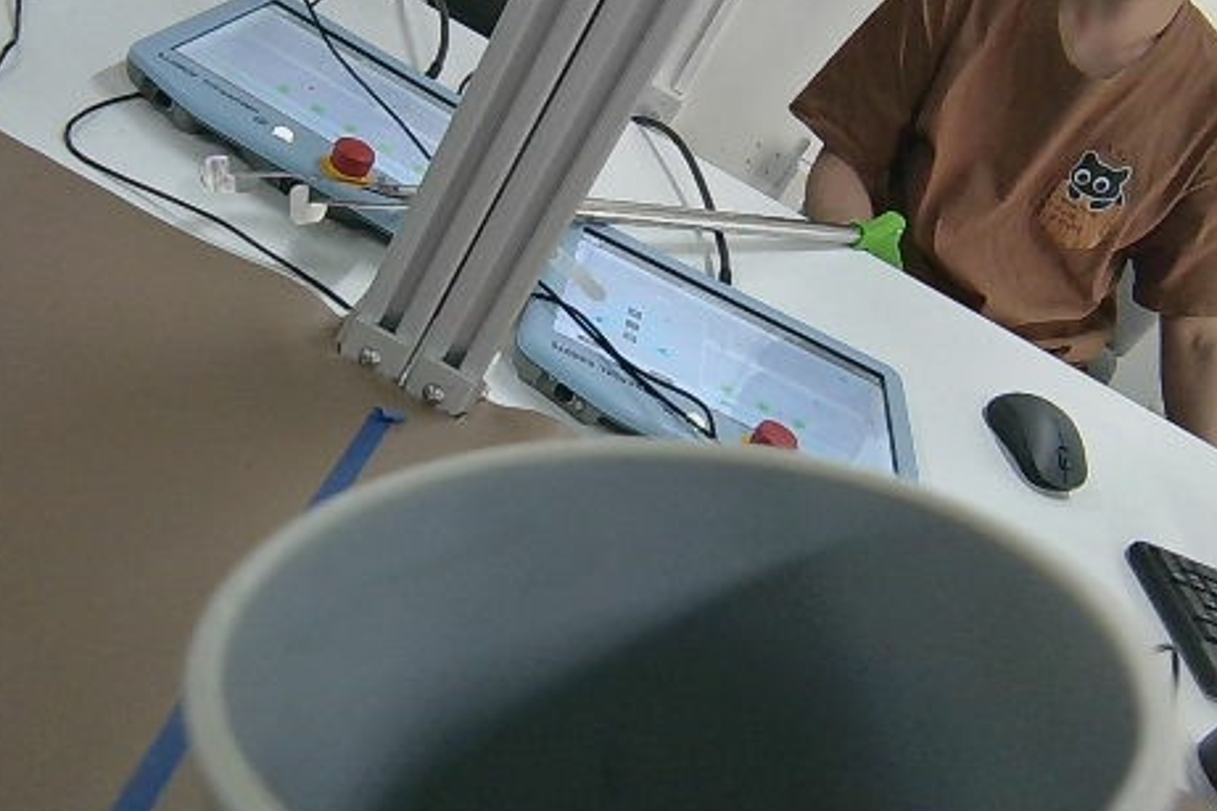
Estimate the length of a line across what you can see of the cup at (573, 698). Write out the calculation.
True size ~ 8.3 cm
Endpoints: (183, 698), (1162, 698)
Size in the image = 1162 - 183 = 979 px
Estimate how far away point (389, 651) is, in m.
0.14
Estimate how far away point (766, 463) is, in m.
0.14
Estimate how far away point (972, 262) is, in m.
1.48
